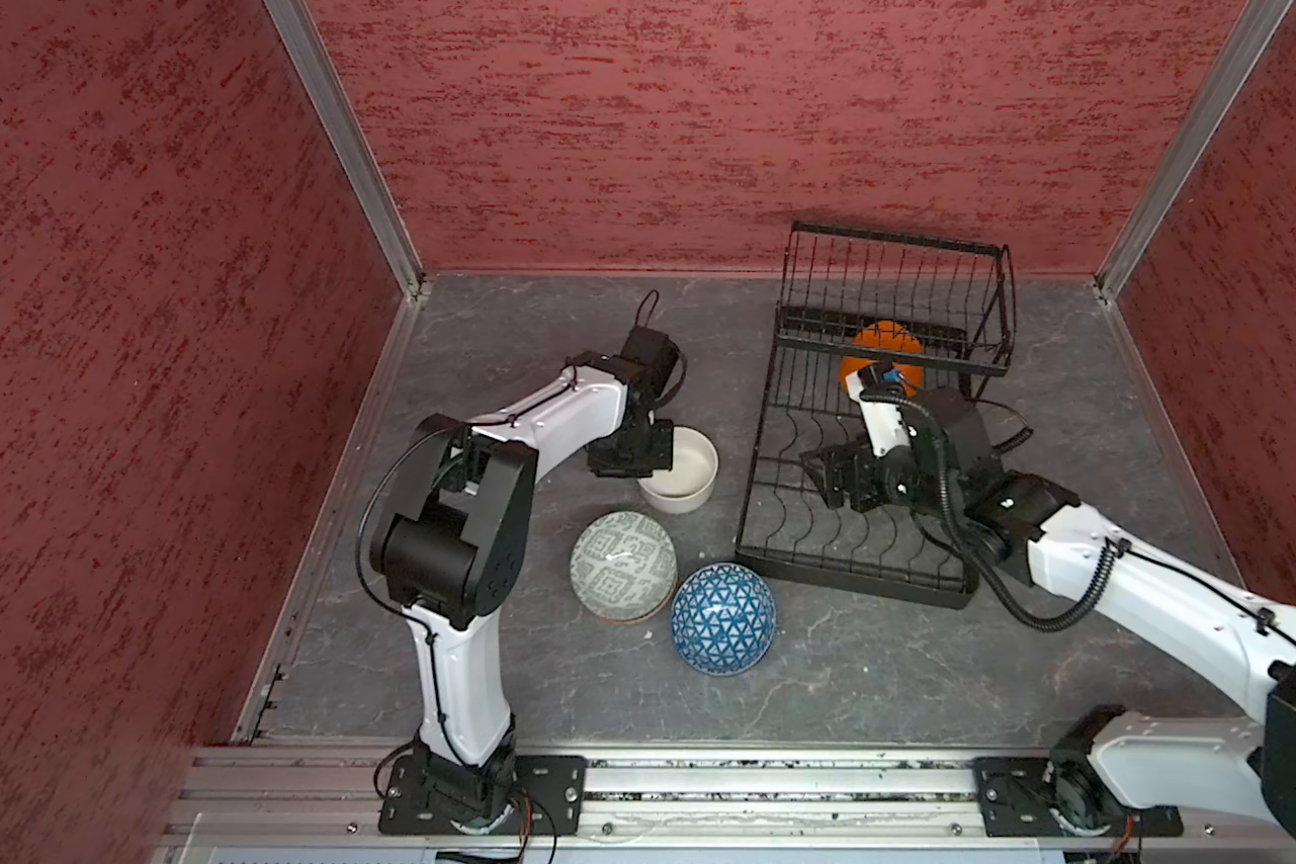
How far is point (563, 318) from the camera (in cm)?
118.6
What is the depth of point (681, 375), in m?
0.865
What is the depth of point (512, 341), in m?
1.153
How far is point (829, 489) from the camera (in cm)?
74.9
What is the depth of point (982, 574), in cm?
59.0
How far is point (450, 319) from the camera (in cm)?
118.1
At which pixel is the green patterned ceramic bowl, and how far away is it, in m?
(625, 566), 0.870 m
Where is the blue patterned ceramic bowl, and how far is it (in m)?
(723, 617), 0.845 m
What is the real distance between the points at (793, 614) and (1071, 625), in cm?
41.9
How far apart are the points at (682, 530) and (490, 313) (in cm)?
50.7
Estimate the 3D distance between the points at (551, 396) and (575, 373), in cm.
5.2
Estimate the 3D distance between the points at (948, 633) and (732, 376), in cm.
45.9
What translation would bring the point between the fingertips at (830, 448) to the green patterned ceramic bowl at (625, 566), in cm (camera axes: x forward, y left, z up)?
2.9, 23.9, -14.4
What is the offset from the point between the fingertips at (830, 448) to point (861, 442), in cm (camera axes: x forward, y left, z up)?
-8.0, -2.2, 1.7
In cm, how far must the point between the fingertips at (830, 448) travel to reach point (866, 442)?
10.1
